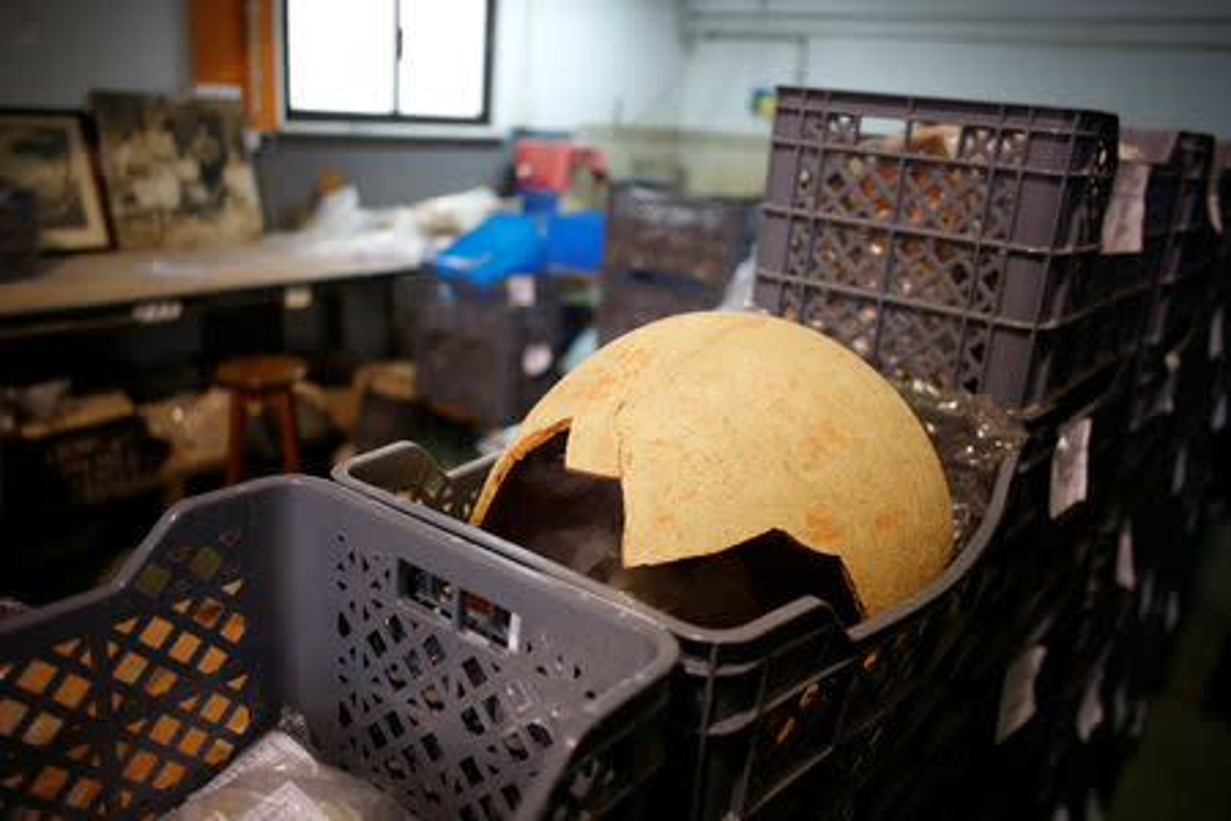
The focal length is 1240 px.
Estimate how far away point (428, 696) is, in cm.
150.4
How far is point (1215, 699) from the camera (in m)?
3.274
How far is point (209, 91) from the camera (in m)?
3.942
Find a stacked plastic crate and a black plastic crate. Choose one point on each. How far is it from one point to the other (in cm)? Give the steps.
Stacked plastic crate: pixel (668, 253), depth ~ 329.0 cm
Black plastic crate: pixel (958, 343), depth ~ 185.0 cm
Difference in the image plane ~ 48.9 cm
Depth difference = 329.0 - 185.0 = 144.0 cm
Distance = sqrt(difference in the image plane**2 + depth difference**2) = sqrt(48.9**2 + 144.0**2) = 152.1 cm
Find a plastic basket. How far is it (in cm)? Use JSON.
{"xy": [942, 236], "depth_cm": 182.1}
